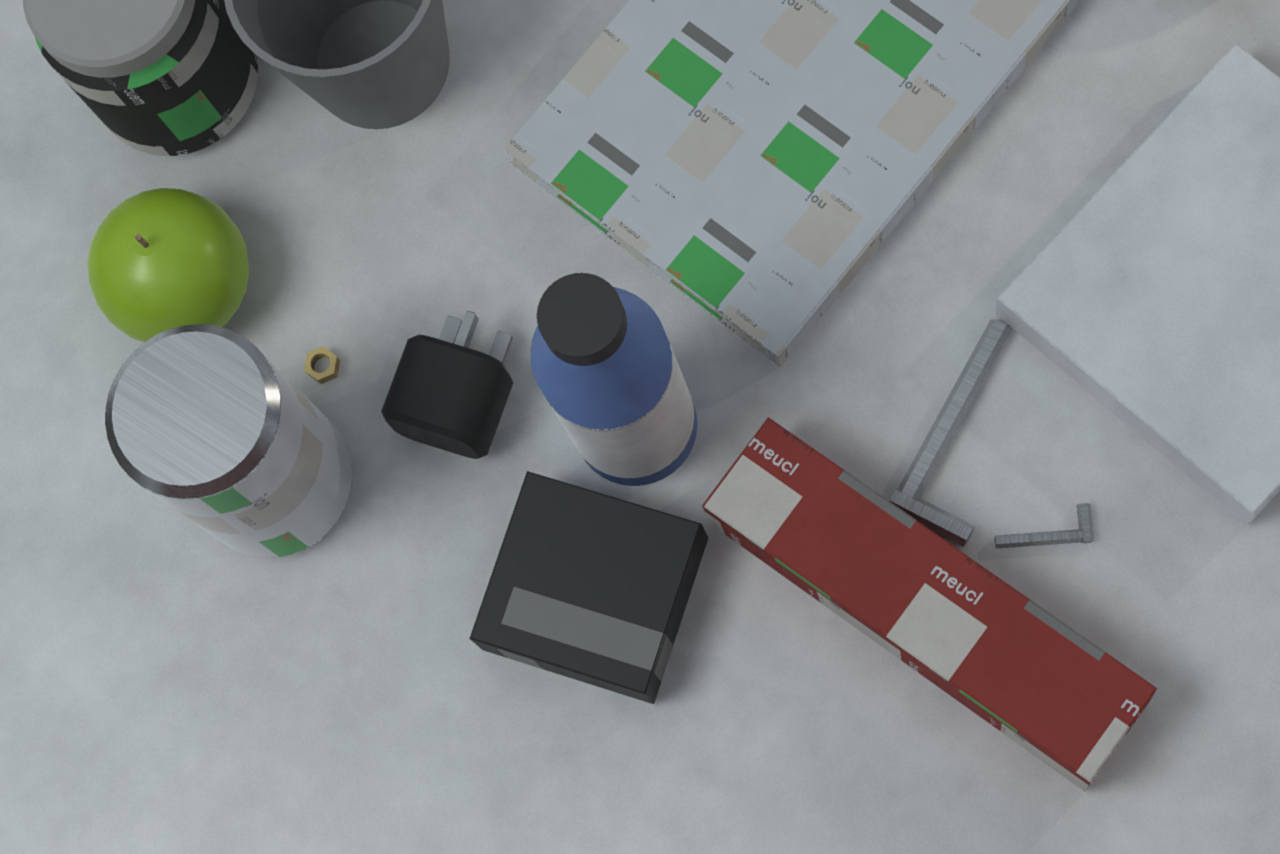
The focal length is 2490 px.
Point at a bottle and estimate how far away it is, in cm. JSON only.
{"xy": [612, 380], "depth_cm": 88.3}
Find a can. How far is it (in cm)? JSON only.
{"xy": [228, 441], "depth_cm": 90.4}
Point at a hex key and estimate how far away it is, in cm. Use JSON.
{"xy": [1052, 536], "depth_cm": 97.8}
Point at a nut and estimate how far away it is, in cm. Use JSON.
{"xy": [315, 357], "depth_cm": 103.3}
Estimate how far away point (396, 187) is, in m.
1.051
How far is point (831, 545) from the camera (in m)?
0.954
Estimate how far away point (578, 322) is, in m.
0.859
